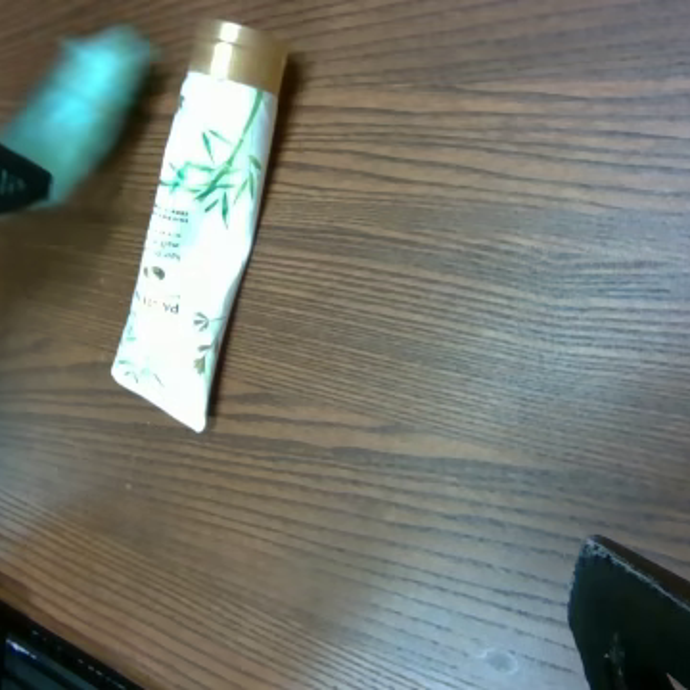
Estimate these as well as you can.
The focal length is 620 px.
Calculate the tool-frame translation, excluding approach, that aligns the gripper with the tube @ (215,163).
2.7 centimetres to the left / 2.3 centimetres up

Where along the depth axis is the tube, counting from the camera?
31.4 centimetres

